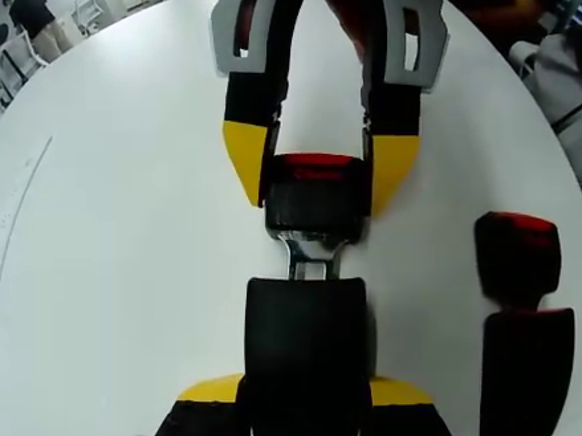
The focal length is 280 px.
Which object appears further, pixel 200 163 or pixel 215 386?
pixel 200 163

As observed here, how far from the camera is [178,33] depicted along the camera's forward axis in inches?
11.86

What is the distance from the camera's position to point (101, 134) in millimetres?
223

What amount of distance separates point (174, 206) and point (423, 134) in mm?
176

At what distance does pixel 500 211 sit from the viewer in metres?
0.145

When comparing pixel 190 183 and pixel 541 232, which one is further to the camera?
pixel 190 183

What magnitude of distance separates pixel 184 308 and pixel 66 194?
6.87 inches

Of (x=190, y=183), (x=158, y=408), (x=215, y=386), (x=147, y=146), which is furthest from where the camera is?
(x=147, y=146)

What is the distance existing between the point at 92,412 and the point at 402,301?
0.209 m

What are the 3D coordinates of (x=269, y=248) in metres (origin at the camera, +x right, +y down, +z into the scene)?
(-0.012, 0.017, 0.151)

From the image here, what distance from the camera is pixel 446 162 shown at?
0.537ft

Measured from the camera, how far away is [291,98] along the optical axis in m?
0.203

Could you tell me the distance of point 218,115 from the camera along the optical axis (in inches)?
8.02

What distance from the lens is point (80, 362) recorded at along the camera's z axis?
0.131 meters

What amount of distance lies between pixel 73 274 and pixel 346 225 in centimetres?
19.5

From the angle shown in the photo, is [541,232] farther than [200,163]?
No

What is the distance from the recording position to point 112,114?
0.235 m

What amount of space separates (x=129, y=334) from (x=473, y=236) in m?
0.215

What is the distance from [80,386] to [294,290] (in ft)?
0.555

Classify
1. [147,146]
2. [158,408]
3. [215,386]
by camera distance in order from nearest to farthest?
[215,386]
[158,408]
[147,146]

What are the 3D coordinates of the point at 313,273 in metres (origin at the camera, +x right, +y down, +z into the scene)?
(0.012, 0.029, 0.141)

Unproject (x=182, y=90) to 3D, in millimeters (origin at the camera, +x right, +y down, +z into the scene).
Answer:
(-101, -120, 228)

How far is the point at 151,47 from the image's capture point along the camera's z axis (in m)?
0.297
